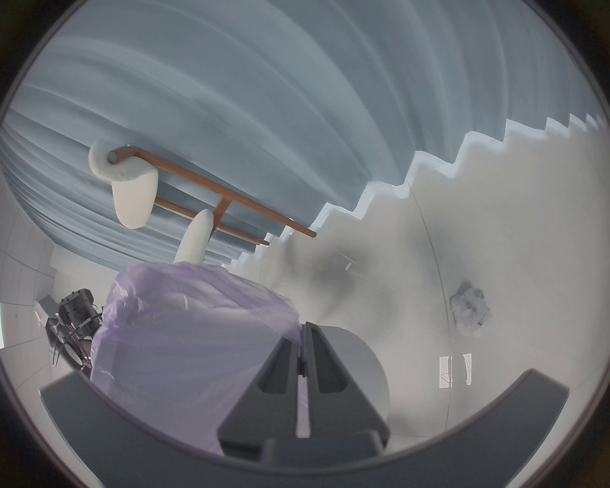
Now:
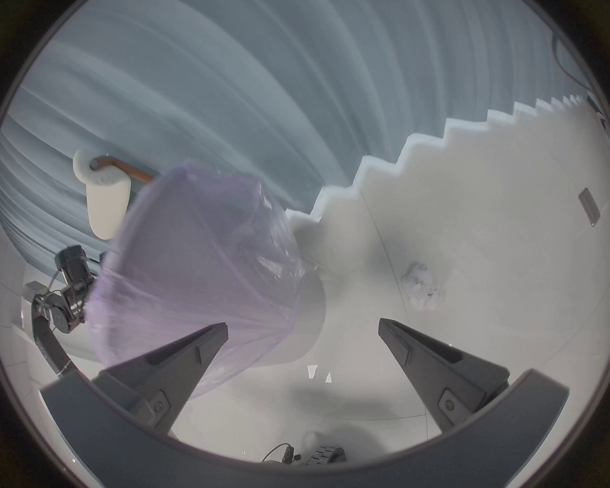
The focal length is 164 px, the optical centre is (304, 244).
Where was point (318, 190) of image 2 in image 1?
[363, 185]
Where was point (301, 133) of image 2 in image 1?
[354, 122]
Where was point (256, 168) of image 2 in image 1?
[299, 160]
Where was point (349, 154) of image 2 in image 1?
[403, 149]
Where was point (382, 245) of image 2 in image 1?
[434, 257]
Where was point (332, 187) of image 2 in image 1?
[380, 183]
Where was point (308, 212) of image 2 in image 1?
[351, 209]
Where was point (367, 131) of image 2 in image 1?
[426, 124]
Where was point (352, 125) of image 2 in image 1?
[408, 116]
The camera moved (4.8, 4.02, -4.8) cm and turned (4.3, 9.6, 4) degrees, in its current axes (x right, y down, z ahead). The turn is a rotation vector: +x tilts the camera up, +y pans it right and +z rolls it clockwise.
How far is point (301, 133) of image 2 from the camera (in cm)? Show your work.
Same point in image 1: (354, 122)
Lens distortion: too large to triangulate
Depth by eye ≈ 39.1 cm
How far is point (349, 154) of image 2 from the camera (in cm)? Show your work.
Same point in image 1: (403, 149)
Lens distortion: too large to triangulate
Depth by eye ≈ 49.9 cm
